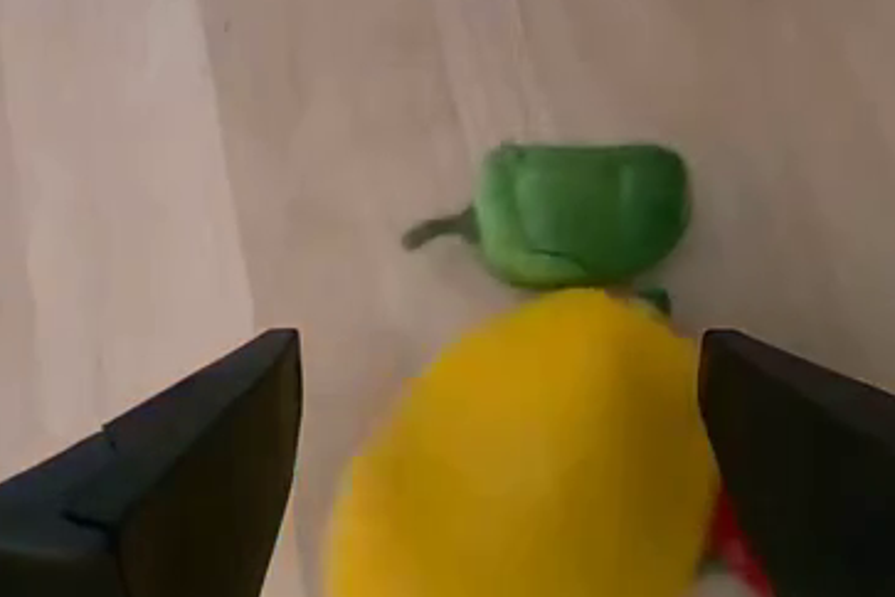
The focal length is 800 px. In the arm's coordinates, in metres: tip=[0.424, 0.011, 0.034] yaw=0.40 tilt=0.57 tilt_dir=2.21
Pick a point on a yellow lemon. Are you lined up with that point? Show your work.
Yellow lemon: at (516, 534)
Going straight down, the gripper lands at: (512, 378)
Gap right in the picture ≈ 0.001 m
Gap up in the picture ≈ -0.020 m
Picture right, in the arm's axes = (cos(yaw), sin(yaw)) = (cos(0.40), sin(0.40)) = (0.921, 0.389)
Picture up, in the arm's axes = (-sin(yaw), cos(yaw)) = (-0.389, 0.921)
Move = gap right * picture right + gap up * picture up = 0.001 * (0.921, 0.389) + (-0.020) * (-0.389, 0.921) = (0.009, -0.018) m
Goal = tip + move = (0.424, 0.011) + (0.009, -0.018) = (0.433, -0.007) m
Distance to move = sqrt(0.009^2 + (-0.018)^2) = 0.02012 m
Lined up (within 0.02 m)? 0.02012 >= 0.02, so no
